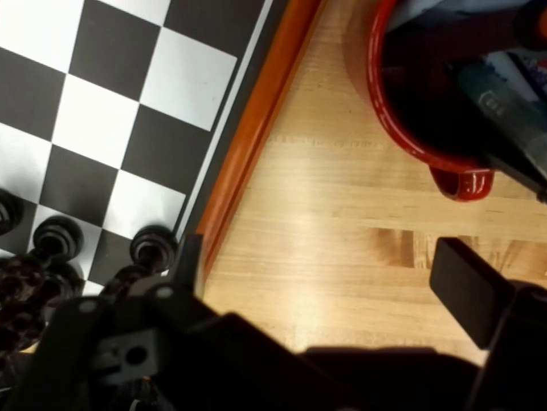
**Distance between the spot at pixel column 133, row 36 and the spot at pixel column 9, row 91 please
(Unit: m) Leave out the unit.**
0.075

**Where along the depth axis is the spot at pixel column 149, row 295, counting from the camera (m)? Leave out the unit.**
0.111

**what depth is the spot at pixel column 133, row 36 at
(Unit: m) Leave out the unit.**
0.204

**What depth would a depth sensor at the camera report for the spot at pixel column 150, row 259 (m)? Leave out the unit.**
0.235

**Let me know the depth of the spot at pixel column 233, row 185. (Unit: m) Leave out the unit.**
0.236

